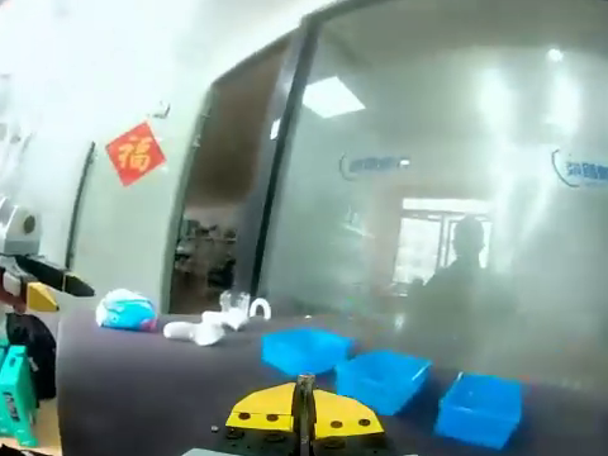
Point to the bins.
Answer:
[307,350]

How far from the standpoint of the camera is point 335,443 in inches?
2.26

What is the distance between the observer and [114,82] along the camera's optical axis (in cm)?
129.1

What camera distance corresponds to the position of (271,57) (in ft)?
4.572

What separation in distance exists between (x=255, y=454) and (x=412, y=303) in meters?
0.647

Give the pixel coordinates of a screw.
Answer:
(304, 384)

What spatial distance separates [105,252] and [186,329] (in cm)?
129.4

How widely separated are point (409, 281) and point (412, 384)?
0.343 meters

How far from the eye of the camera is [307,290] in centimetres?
85.5

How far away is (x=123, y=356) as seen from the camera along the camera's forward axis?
0.334m

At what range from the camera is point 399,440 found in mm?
234

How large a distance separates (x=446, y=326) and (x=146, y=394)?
624mm

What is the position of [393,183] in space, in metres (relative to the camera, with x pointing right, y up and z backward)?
(0.248, 0.130, -0.719)

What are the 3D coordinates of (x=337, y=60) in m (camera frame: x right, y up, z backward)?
(0.134, 0.717, -0.970)

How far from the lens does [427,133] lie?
26.29 inches

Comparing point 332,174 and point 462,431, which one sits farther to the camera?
point 332,174

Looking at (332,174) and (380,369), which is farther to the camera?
(332,174)

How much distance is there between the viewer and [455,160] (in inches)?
23.75

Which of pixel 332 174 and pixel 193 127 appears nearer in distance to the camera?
pixel 332 174
